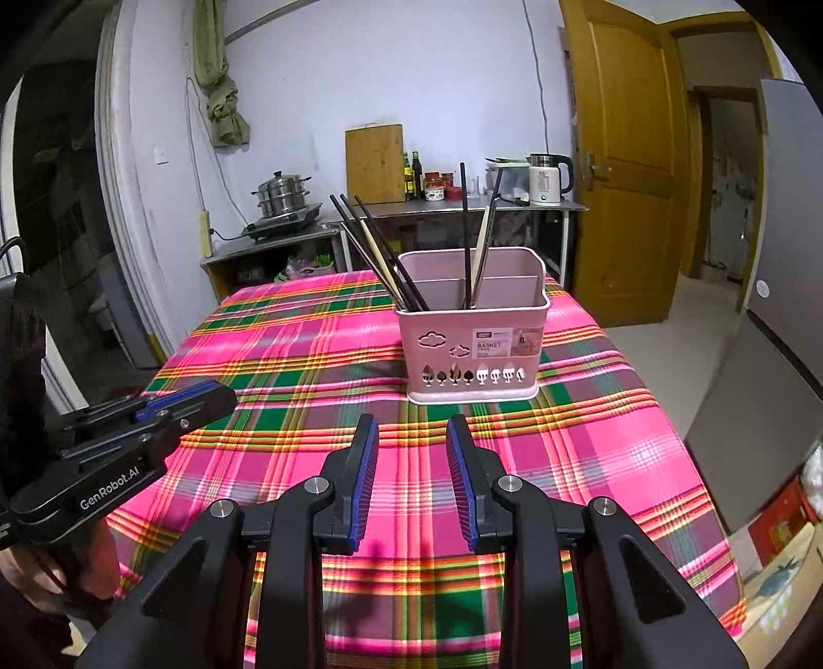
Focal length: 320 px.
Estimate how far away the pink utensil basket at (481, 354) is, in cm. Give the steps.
True size ~ 13.7 cm
Edge pixels: (400, 328), (545, 322)
Size in the image = sqrt((545 - 400)**2 + (328 - 322)**2) = 145 px
Depth = focal length * true size / size in the image = 320 * 13.7 / 145 = 30.2 cm
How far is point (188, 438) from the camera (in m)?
0.321
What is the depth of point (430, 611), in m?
0.163
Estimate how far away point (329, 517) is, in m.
0.070
